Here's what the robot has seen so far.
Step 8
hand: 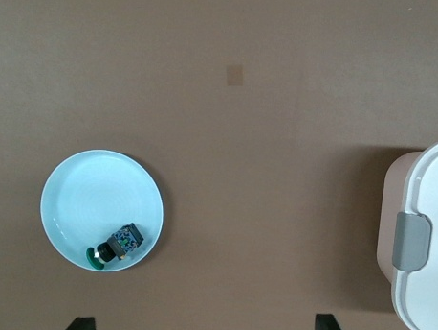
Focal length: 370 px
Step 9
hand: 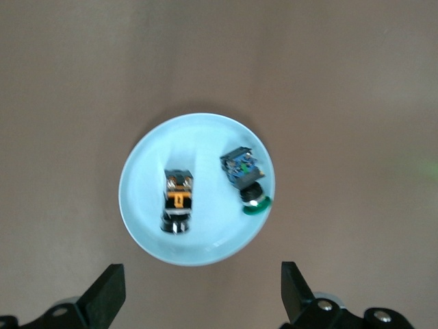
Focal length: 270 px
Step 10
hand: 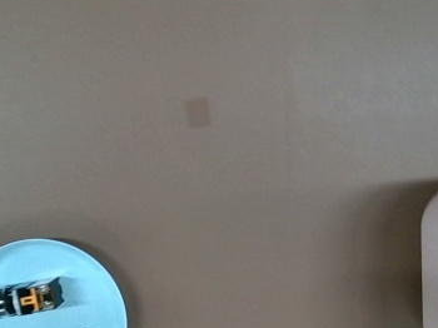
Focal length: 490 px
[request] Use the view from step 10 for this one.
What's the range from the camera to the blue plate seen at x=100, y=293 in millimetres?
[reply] Roughly 517 mm
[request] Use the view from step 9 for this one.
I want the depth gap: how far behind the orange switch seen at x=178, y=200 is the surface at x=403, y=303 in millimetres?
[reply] Roughly 216 mm
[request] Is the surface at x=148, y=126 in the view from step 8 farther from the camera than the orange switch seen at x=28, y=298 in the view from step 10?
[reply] Yes
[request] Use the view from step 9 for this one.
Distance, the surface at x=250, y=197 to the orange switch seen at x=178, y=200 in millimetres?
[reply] Roughly 87 mm
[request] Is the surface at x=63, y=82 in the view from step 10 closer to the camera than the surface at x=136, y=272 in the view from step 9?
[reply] No
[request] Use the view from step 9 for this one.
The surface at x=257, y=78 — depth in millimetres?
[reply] Roughly 317 mm
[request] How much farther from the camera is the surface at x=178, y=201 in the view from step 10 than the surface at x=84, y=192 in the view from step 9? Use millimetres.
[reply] 234 mm
